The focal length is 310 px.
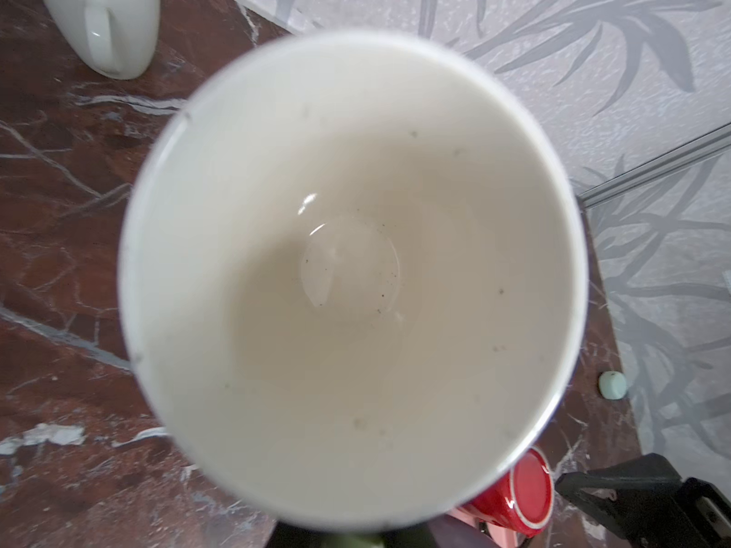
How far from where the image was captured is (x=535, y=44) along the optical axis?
1.579ft

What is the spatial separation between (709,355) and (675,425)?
0.145 m

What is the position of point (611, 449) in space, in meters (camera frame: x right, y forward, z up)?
(0.440, 0.557, -0.294)

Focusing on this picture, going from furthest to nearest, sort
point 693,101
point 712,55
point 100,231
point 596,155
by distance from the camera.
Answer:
point 596,155, point 693,101, point 712,55, point 100,231

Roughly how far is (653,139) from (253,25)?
79.2cm

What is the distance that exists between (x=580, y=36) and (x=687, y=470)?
75.8 cm

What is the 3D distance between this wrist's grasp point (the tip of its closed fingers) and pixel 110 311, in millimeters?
257

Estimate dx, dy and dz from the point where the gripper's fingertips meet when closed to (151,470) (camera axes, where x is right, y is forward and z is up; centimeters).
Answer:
(-16.3, 14.2, -9.1)

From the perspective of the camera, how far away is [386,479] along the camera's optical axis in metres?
0.065

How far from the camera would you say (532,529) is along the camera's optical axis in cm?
29.9

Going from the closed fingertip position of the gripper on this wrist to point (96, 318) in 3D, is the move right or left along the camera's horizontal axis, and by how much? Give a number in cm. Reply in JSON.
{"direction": "left", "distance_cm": 21.2}

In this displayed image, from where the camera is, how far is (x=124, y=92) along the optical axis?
0.973ft

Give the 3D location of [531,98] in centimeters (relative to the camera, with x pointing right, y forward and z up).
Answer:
(30.3, 56.5, 30.0)

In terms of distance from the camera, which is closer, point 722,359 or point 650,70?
point 650,70

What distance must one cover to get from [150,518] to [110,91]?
0.349m

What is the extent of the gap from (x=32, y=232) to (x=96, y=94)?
0.444 ft

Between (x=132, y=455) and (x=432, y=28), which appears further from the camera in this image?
(x=432, y=28)

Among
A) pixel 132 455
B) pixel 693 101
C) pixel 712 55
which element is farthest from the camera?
pixel 693 101

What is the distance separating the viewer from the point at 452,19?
0.449 meters

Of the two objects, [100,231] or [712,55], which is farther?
[712,55]

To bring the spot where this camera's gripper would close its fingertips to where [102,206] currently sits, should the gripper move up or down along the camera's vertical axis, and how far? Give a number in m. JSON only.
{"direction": "up", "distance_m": 0.105}

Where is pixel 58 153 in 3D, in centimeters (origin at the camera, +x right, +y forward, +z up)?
(-26.0, 25.7, 9.5)

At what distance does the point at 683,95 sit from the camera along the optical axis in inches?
21.90

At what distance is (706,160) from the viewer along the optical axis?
0.642m

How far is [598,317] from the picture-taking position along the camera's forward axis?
2.176 feet

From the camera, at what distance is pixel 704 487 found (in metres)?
0.217

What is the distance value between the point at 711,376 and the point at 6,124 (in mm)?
1049
